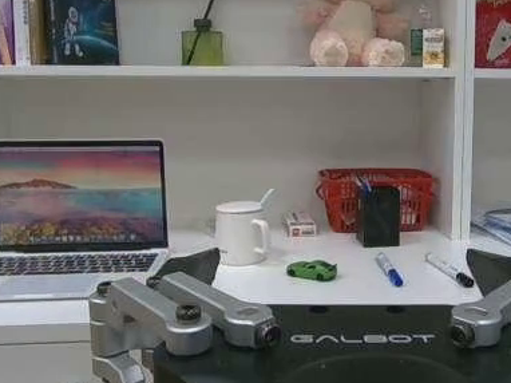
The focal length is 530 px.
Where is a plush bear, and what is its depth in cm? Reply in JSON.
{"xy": [353, 18], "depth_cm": 111.8}
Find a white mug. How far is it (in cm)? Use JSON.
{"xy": [242, 236], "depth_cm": 88.4}
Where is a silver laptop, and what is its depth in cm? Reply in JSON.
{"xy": [79, 209], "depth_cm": 91.1}
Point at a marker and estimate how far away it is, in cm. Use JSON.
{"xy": [439, 263], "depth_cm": 87.6}
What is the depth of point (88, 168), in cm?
89.7
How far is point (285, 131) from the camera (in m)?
1.241
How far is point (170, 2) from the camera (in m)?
1.189
